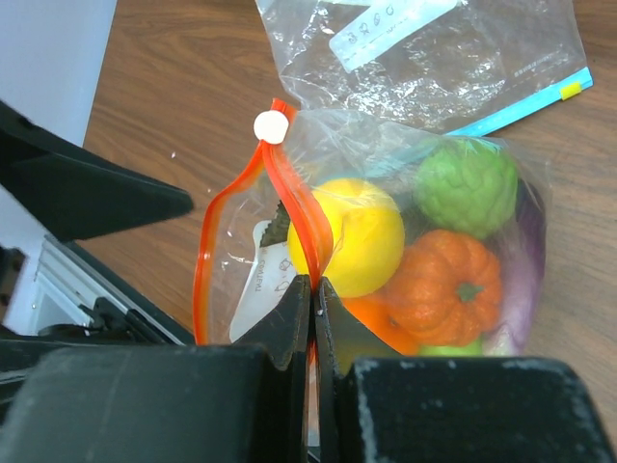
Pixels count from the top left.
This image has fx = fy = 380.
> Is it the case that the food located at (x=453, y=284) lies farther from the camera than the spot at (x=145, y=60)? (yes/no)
No
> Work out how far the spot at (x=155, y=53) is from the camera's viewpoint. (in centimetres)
~55.1 cm
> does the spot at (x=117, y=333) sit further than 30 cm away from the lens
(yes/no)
Yes
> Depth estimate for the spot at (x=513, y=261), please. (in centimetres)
~26.0 cm
